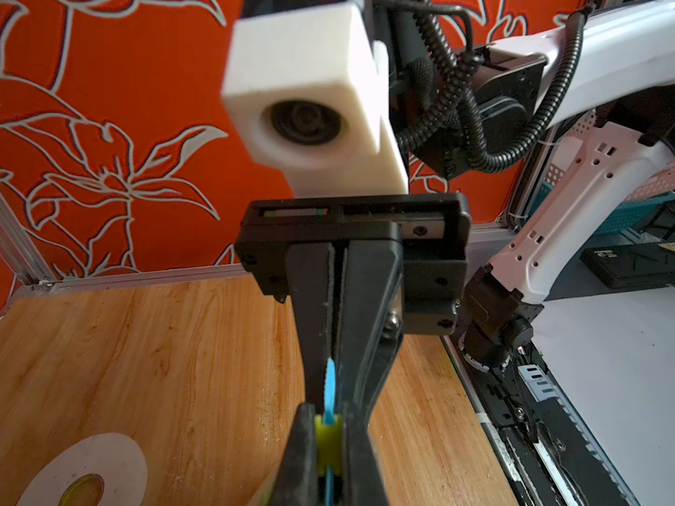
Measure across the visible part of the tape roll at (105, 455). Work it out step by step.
True span ~ 12.8 cm
Edges: (29, 482), (146, 482)
Span in pixels = 146 - 29 = 117 px
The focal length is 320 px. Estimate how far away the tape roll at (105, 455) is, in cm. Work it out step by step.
Depth = focal length * true span / span in pixels = 320 * 12.8 / 117 = 35.0 cm
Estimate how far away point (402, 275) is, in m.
0.147
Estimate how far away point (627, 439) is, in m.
0.405
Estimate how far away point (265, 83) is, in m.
0.072
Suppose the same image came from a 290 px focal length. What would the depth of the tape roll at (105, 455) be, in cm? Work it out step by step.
Depth = focal length * true span / span in pixels = 290 * 12.8 / 117 = 31.7 cm
